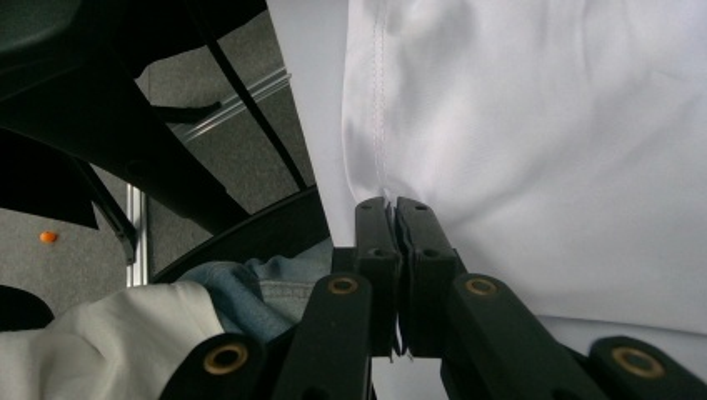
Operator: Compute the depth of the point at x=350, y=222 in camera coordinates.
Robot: Approx. 0.128 m
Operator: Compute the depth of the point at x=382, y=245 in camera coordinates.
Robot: Approx. 0.079 m
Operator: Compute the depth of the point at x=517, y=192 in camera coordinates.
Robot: Approx. 0.120 m
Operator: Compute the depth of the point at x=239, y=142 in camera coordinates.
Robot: Approx. 1.162 m
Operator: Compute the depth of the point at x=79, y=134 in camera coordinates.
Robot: Approx. 0.258 m
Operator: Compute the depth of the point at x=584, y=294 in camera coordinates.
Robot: Approx. 0.103 m
